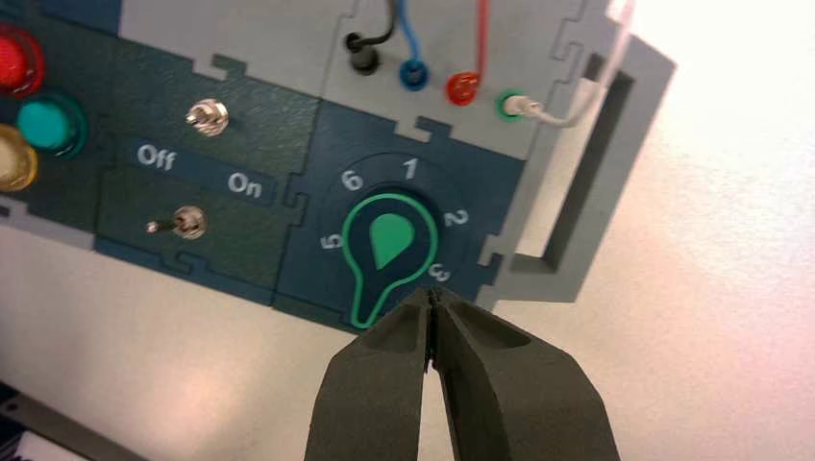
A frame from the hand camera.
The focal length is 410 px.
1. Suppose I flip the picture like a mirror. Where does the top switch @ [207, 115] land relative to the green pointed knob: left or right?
right
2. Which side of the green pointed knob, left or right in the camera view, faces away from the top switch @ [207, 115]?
right
